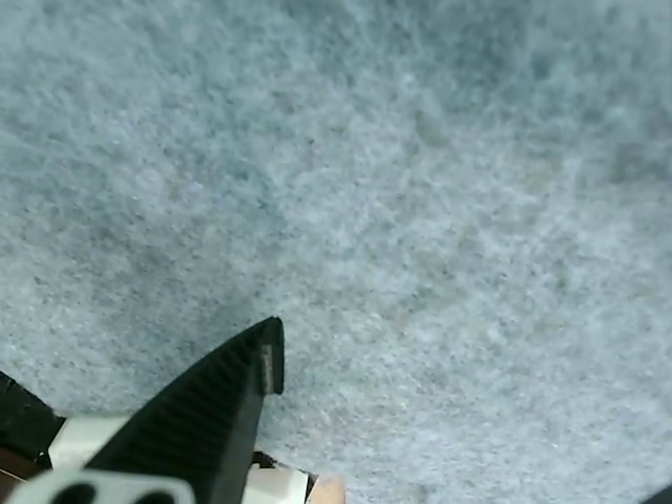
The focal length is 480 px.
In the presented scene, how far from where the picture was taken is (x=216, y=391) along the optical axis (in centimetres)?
10.2

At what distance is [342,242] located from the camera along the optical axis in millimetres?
131

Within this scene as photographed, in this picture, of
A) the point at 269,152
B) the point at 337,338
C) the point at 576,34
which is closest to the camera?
the point at 576,34

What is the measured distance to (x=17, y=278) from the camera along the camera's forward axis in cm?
15.2

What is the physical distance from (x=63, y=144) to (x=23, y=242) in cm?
3.9

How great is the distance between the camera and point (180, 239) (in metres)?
0.14

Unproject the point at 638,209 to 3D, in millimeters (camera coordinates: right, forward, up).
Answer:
(76, 116, 9)

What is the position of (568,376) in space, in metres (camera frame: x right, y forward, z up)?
(0.076, 0.152, -0.041)

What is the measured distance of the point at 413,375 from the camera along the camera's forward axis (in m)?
0.16

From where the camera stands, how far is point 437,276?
0.14m

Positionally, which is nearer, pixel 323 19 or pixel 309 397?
pixel 323 19

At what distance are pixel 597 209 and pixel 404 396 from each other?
8.7 cm

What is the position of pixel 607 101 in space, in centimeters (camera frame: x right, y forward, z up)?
(6.0, 10.3, 3.2)

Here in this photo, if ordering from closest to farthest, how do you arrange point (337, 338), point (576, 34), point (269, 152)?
point (576, 34), point (269, 152), point (337, 338)

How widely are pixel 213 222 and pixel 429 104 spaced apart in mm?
65

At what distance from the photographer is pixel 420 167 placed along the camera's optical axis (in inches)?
4.57

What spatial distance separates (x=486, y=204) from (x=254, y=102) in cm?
6.2

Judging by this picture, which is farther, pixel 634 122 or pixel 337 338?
pixel 337 338

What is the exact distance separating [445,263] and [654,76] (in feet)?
0.20

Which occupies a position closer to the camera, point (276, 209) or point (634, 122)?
point (634, 122)

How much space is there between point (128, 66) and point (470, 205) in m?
0.09

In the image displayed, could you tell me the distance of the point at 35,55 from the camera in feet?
0.36

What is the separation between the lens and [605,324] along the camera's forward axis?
0.454 feet
